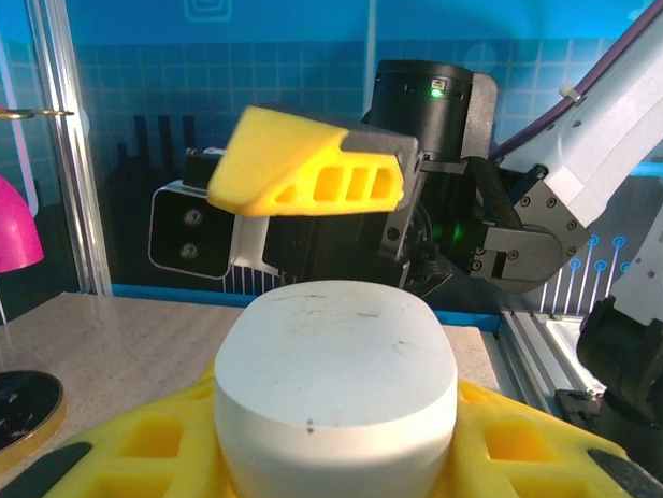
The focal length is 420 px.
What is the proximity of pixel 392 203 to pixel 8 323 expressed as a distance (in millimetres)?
713

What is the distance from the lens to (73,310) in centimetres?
66.8

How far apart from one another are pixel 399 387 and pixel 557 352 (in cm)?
59.1

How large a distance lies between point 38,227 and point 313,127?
2.402 feet

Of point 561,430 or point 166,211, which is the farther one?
point 166,211

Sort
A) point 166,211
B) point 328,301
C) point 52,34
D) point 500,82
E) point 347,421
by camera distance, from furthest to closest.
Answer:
point 52,34 → point 500,82 → point 166,211 → point 328,301 → point 347,421

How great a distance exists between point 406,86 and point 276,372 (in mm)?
197

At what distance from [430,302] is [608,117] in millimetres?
476

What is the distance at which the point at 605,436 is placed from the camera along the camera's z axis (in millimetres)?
360

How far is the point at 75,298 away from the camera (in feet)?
2.32

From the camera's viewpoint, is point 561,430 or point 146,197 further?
point 146,197

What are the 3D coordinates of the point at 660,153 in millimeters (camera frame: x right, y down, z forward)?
(457, -133, 577)

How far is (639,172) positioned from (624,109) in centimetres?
42.9

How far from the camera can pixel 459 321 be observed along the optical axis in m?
0.68

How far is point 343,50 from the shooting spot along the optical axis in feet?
1.99

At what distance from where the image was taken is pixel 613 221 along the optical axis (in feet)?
2.01

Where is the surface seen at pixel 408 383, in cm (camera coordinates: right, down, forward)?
(1.2, 2.0, 6.3)

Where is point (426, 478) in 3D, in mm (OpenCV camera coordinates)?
(14, 34, 62)

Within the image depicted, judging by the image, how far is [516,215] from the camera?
0.785 feet

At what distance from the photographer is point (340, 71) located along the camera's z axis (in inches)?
24.23

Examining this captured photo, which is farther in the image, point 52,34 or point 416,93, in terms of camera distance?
point 52,34

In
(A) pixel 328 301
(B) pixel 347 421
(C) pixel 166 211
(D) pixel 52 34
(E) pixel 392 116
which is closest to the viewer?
(B) pixel 347 421

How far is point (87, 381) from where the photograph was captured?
1.610 ft
